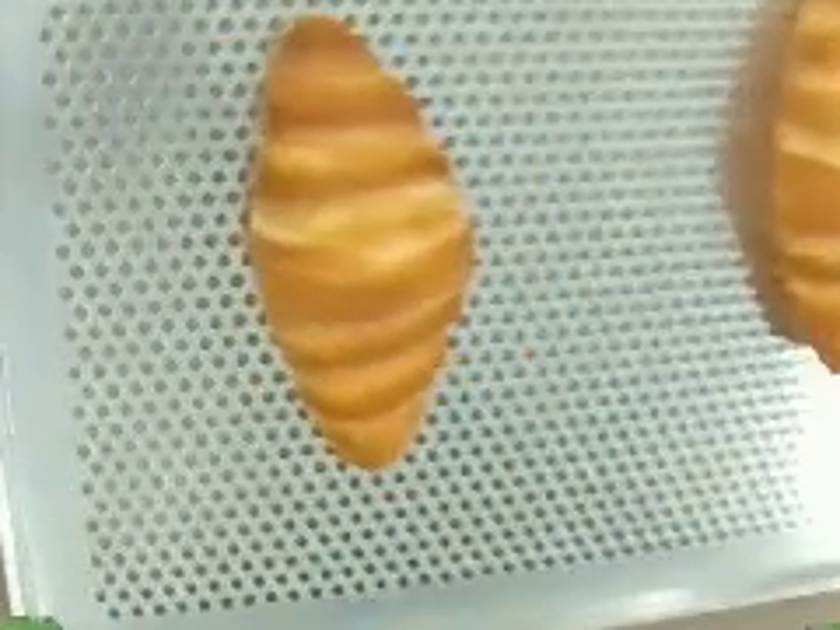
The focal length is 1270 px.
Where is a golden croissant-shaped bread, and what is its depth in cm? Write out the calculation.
Location: (358, 229)
Edges: (360, 36), (360, 463)
Apparent span = 463 - 36 = 427 px
Real span ~ 13.7 cm
Distance = focal length * real span / apparent span = 1270 * 13.7 / 427 = 40.7 cm
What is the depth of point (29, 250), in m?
0.394
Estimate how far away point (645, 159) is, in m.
0.439
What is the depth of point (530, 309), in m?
0.442
